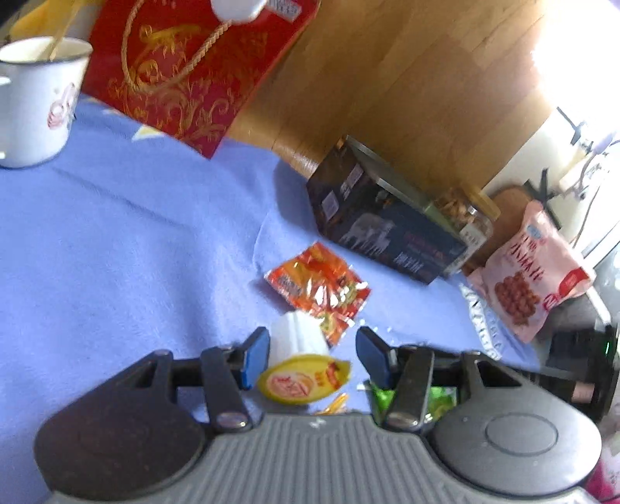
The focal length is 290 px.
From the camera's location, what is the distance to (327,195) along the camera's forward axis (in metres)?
0.319

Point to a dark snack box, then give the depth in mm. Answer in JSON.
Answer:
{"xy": [384, 229], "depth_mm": 309}

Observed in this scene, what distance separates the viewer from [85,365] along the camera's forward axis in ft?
0.313

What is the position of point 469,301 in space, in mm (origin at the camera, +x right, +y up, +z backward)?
(264, -60, -450)

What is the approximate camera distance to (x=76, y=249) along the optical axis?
0.124 m

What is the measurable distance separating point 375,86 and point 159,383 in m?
0.418

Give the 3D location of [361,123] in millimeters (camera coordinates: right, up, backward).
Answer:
(65, 211, -385)

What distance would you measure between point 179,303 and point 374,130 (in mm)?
369

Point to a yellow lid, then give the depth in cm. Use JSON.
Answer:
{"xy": [298, 361], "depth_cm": 12.2}

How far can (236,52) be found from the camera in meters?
0.204

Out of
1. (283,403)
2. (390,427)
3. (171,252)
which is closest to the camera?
(390,427)

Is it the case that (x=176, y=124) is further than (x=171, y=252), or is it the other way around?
(x=176, y=124)

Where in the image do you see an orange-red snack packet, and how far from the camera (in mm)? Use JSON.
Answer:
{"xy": [318, 285], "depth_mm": 226}

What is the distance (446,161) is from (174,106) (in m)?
0.411

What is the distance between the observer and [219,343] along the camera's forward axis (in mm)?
147

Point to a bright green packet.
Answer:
(443, 401)

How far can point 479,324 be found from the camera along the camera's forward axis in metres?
0.427

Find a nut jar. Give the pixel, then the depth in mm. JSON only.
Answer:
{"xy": [465, 209], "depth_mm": 403}

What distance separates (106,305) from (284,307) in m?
0.117

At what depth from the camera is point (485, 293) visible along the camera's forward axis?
1.767ft

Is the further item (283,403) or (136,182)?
(136,182)

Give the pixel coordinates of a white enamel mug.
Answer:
[35, 101]

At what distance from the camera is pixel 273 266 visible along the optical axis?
0.219m
